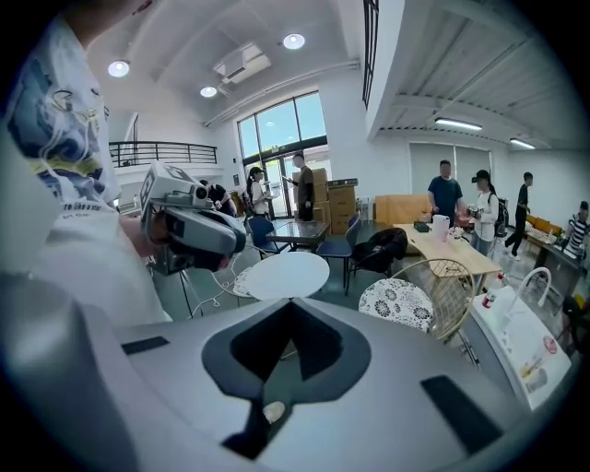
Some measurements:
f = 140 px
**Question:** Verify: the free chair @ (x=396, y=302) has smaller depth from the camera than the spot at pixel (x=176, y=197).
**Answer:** no

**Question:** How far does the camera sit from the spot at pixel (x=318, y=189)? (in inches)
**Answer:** 117.7 inches

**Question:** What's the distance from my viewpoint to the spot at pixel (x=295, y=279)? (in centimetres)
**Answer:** 74.8 centimetres

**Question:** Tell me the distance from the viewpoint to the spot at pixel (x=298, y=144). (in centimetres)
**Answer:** 410.3 centimetres

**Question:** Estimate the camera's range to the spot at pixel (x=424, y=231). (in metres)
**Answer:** 1.465 metres

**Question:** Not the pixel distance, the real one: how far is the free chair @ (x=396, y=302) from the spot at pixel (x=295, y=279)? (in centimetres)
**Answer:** 60.1 centimetres

